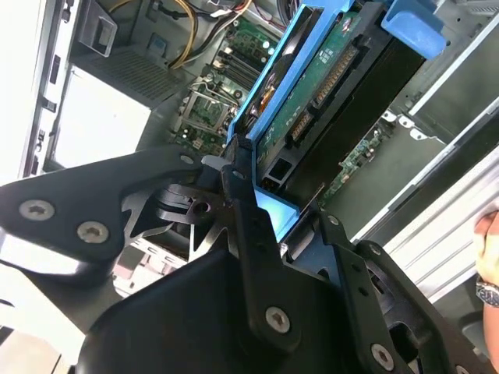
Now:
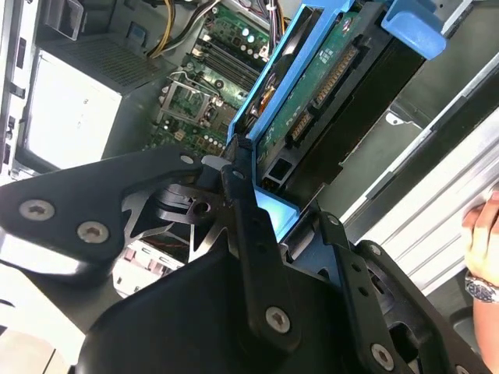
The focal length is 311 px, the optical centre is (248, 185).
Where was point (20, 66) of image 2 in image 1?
[53, 82]
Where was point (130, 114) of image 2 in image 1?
[155, 126]
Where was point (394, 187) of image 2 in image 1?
[417, 200]
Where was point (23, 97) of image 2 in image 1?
[54, 111]
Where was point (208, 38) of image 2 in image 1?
[230, 51]
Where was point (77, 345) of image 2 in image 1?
on the gripper
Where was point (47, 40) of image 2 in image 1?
[79, 56]
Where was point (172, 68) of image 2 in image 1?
[192, 79]
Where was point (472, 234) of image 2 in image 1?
[484, 241]
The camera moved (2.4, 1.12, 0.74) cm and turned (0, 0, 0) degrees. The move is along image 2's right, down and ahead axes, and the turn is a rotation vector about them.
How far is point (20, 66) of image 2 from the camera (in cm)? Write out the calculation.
In image 1: (53, 82)
Lens distortion: small
With the camera's turn undone = (53, 82) rotated by (0, 0, 0) degrees = (53, 82)
Parallax in x = 53 - 20 = 33 px
Pixels from centre = 53 - 248 = -195 px
Depth = (focal length * move right - pixels from centre * move ahead) / parallax = (311 * 2.4 - (-195) * 0.74) / 33 = (746.4 - (-144.3)) / 33 = 890.7 / 33 = 27.0 cm
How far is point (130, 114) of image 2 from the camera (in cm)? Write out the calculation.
In image 1: (155, 126)
Lens distortion: small
With the camera's turn undone = (155, 126) rotated by (0, 0, 0) degrees = (155, 126)
Parallax in x = 155 - 130 = 25 px
Pixels from centre = 155 - 248 = -93 px
Depth = (focal length * move right - pixels from centre * move ahead) / parallax = (311 * 2.4 - (-93) * 0.74) / 25 = (746.4 - (-68.82)) / 25 = 815.22 / 25 = 32.6 cm
